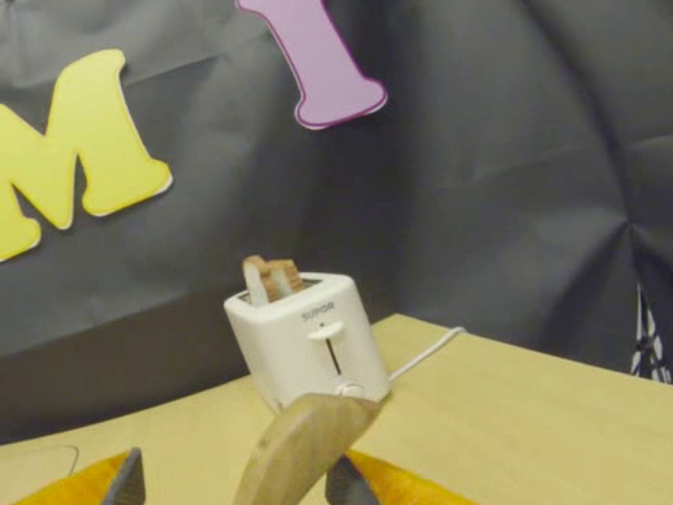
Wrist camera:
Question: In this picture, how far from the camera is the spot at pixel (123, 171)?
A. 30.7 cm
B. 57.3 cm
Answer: B. 57.3 cm

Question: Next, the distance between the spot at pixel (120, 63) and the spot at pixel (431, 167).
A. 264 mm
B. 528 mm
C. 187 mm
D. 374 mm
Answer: B. 528 mm

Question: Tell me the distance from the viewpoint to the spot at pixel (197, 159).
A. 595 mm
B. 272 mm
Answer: A. 595 mm

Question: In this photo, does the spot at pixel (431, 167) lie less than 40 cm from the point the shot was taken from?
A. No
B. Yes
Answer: A. No

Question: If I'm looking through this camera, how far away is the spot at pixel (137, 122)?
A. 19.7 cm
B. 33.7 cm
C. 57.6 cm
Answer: C. 57.6 cm

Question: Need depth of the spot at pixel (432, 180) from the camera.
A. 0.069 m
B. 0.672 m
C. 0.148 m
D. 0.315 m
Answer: B. 0.672 m

